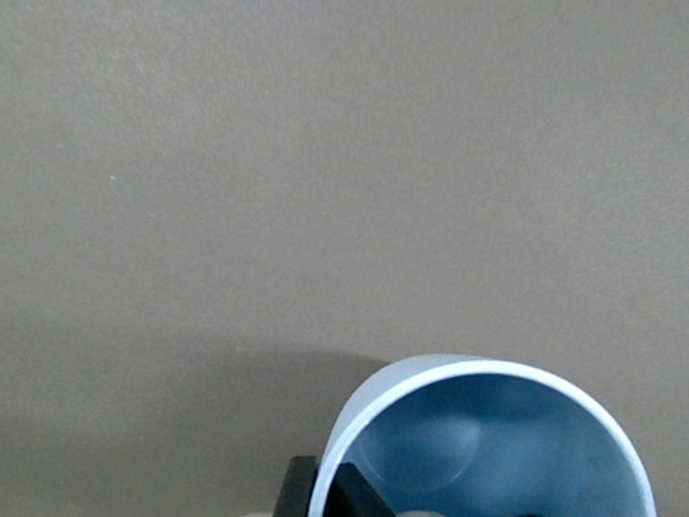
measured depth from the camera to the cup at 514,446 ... 18.9 cm
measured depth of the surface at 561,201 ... 24.9 cm
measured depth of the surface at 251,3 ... 24.4 cm
